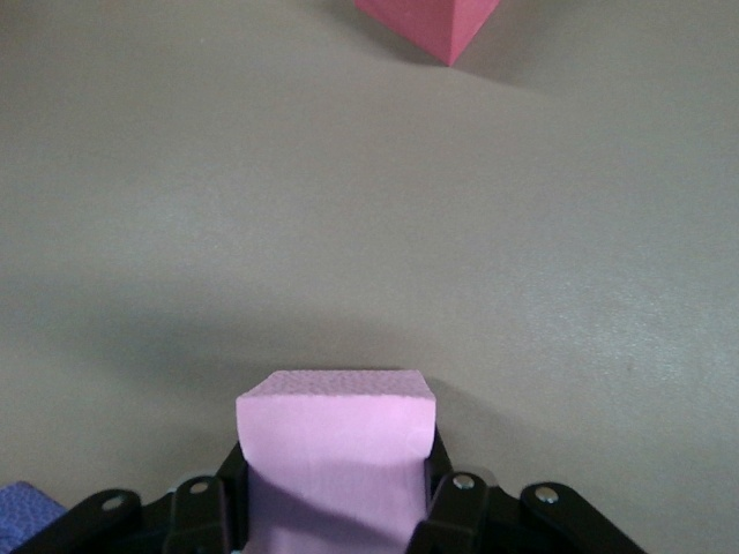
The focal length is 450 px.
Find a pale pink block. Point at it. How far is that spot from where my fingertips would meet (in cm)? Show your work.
Where the fingertips would meet: pixel (342, 441), depth ~ 16.4 cm
Pale pink block: pixel (337, 443), depth ~ 12.3 cm
Forward = object depth - fingertip depth = 12.3 - 16.4 = -4.1 cm
Right of the fingertips ~ 0.1 cm
Down from the fingertips ~ -1.4 cm
Total distance = sqrt(forward**2 + right**2 + down**2) = sqrt((-4.1)**2 + 0.1**2 + (-1.4)**2) = 4.3 cm
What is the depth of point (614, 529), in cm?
9.4
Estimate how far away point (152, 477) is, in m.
0.205
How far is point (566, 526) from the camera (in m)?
0.095
